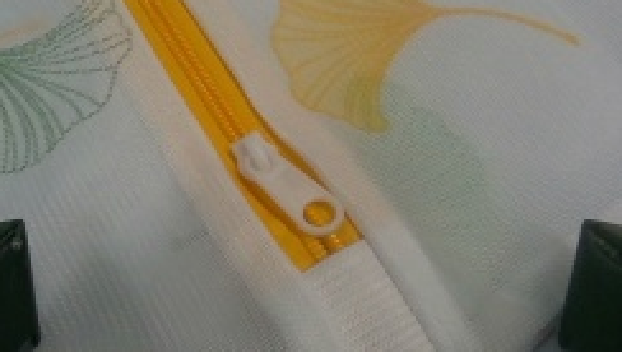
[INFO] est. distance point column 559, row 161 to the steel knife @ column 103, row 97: not found
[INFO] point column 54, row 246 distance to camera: 10 centimeters
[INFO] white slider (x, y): column 286, row 184
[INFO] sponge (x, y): can't see any sponge
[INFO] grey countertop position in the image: not in the image
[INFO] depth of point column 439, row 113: 12 centimeters
